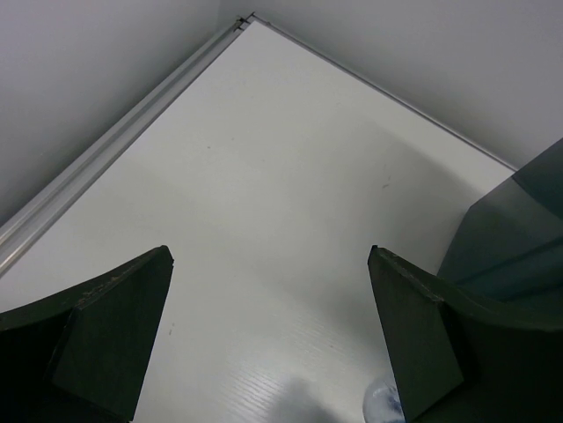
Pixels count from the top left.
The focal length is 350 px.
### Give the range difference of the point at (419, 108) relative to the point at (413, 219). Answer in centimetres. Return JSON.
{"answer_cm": 15.0}

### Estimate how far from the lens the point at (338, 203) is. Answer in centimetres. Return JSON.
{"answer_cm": 50.8}

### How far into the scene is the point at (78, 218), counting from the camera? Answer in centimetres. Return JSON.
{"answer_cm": 38.7}

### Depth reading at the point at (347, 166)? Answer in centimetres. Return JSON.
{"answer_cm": 55.0}

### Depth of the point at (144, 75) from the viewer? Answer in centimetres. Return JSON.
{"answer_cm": 60.0}

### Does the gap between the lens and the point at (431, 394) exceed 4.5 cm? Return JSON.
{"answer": true}

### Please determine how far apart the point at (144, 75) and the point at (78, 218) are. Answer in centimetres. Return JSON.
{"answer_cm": 32.6}

